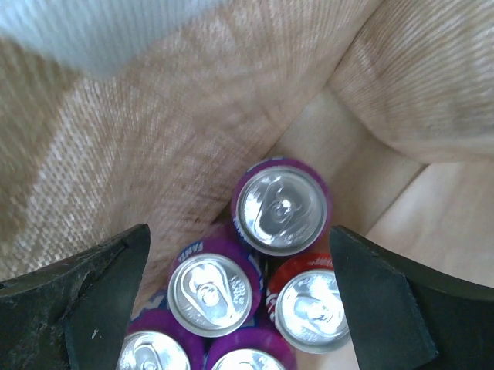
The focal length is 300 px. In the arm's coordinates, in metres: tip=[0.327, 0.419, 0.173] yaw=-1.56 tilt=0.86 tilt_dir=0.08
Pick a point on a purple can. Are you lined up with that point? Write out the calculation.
Purple can: pixel (282, 202)
Spot straight below the gripper: (244, 219)
Gap right in the picture ≈ 0.023 m
Gap up in the picture ≈ 0.011 m
Picture right, in the arm's axes = (cos(yaw), sin(yaw)) = (cos(-1.56), sin(-1.56)) = (0.011, -1.000)
Picture up, in the arm's axes = (-sin(yaw), cos(yaw)) = (1.000, 0.011)
Move = gap right × picture right + gap up × picture up = 0.023 × (0.011, -1.000) + 0.011 × (1.000, 0.011) = (0.011, -0.023) m
New position = tip + move = (0.327, 0.419) + (0.011, -0.023) = (0.338, 0.396) m
Length of the move = √(0.011² + (-0.023)²) = 0.025 m
Lined up (within 0.02 m)? 0.025 ≥ 0.02, so no
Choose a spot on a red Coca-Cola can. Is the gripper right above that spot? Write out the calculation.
Red Coca-Cola can: pixel (304, 306)
Spot straight below the gripper: (244, 219)
Gap right in the picture ≈ 0.037 m
Gap up in the picture ≈ -0.053 m
Picture right, in the arm's axes = (cos(yaw), sin(yaw)) = (cos(-1.56), sin(-1.56)) = (0.011, -1.000)
Picture up, in the arm's axes = (-sin(yaw), cos(yaw)) = (1.000, 0.011)
Move = gap right × picture right + gap up × picture up = 0.037 × (0.011, -1.000) + (-0.053) × (1.000, 0.011) = (-0.053, -0.038) m
New position = tip + move = (0.327, 0.419) + (-0.053, -0.038) = (0.274, 0.381) m
Length of the move = √((-0.053)² + (-0.038)²) = 0.065 m
Lined up (within 0.02 m)? 0.065 ≥ 0.02, so no
